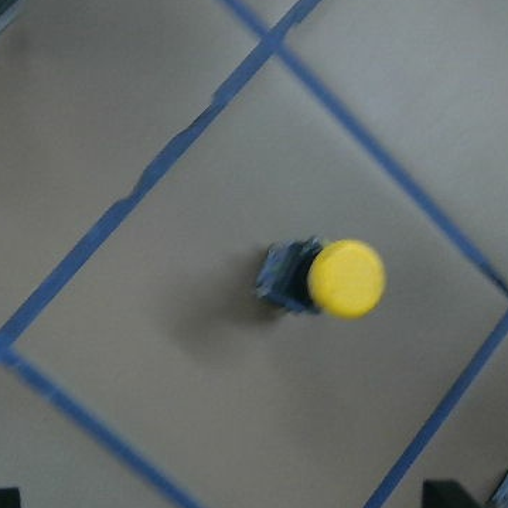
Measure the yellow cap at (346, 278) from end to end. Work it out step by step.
Physical size: about 3.6 cm
Opposite edges: (307, 278), (384, 278)
Apparent size = 384 - 307 = 77 px
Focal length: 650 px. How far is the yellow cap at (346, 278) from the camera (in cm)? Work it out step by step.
Distance = focal length * physical size / apparent size = 650 * 3.6 / 77 = 30.4 cm
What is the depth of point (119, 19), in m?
0.36
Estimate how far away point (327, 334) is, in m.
0.39
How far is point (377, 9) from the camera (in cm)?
40.7
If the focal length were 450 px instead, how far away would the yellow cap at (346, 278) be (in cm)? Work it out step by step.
Distance = focal length * physical size / apparent size = 450 * 3.6 / 77 = 21.0 cm
